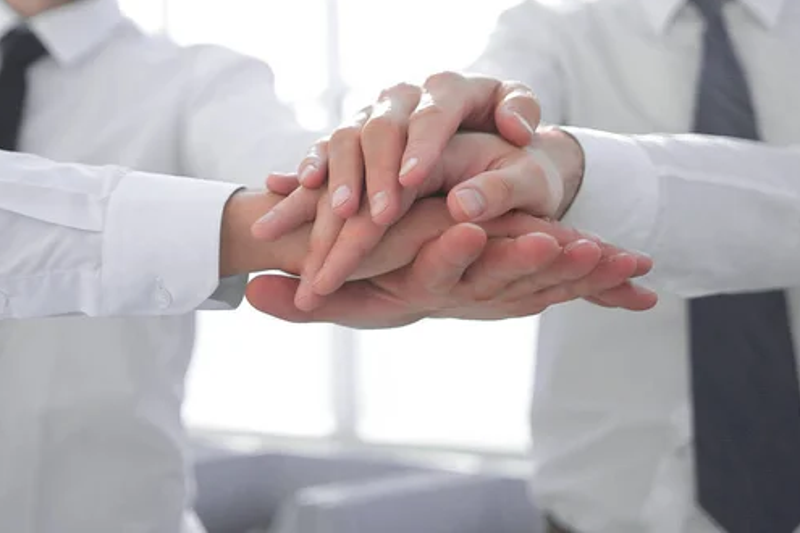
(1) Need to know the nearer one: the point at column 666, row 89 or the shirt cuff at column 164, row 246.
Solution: The shirt cuff at column 164, row 246.
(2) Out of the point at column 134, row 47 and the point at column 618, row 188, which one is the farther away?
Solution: The point at column 134, row 47.
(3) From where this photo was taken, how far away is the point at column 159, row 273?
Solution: Roughly 81.9 cm.
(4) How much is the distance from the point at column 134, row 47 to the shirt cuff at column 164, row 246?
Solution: Roughly 37.3 cm.
